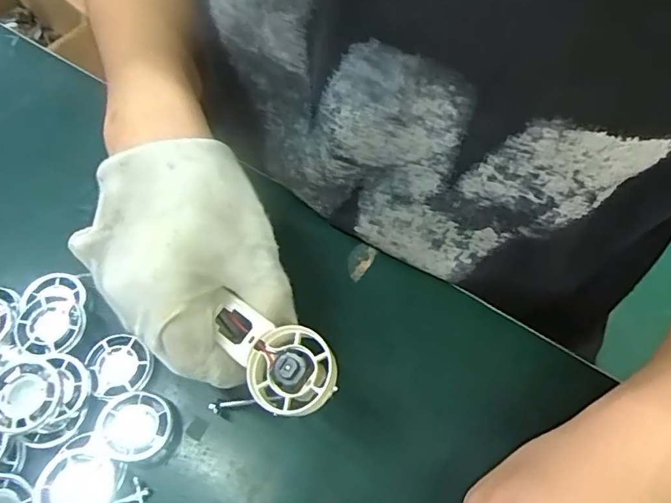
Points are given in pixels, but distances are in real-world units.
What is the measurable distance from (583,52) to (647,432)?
163 mm

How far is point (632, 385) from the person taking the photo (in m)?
0.246

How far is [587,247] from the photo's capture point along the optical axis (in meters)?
0.290

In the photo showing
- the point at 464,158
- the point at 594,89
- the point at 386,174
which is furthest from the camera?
the point at 386,174

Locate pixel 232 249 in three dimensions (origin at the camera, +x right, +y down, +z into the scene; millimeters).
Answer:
(-47, -1, 240)

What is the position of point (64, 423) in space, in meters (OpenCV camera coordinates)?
(-0.149, 0.095, 0.286)

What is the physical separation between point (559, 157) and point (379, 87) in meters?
0.085

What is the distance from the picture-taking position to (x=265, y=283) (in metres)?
0.248

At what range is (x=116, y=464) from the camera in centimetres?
27.5

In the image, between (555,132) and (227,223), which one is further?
(227,223)

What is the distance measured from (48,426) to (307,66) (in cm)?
23.5

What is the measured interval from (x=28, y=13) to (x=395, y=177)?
87.5cm

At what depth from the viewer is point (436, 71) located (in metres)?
0.217

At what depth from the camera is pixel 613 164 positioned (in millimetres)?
213

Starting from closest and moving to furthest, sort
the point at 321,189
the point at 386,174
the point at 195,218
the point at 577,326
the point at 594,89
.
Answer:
1. the point at 594,89
2. the point at 195,218
3. the point at 386,174
4. the point at 321,189
5. the point at 577,326

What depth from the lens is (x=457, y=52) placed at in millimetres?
203

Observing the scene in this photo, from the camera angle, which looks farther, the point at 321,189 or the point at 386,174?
the point at 321,189

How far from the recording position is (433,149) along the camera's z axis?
26.1cm

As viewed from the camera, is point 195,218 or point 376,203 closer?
point 195,218

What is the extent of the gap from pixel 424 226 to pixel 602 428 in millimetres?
140

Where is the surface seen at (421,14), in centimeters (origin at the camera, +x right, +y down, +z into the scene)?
(3.3, -9.2, 20.0)

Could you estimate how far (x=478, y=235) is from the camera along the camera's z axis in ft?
0.988
